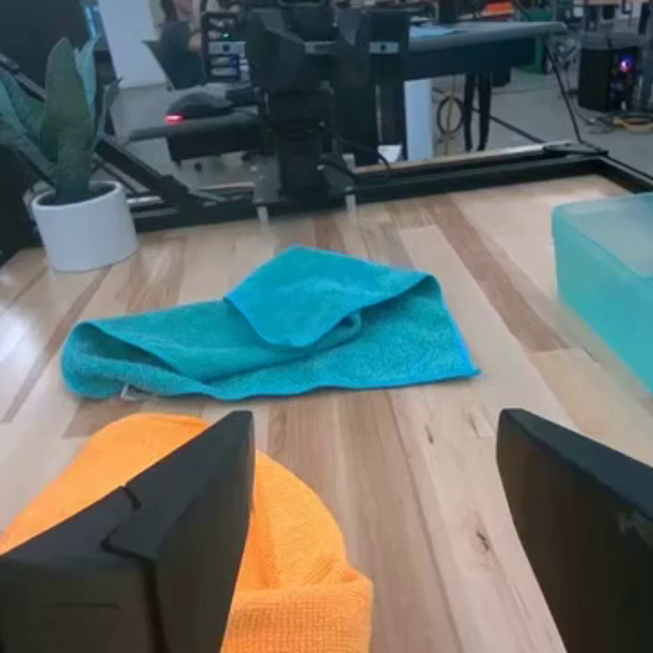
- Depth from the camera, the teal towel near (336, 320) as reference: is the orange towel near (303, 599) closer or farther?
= closer
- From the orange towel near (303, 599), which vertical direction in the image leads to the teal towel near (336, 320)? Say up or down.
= up
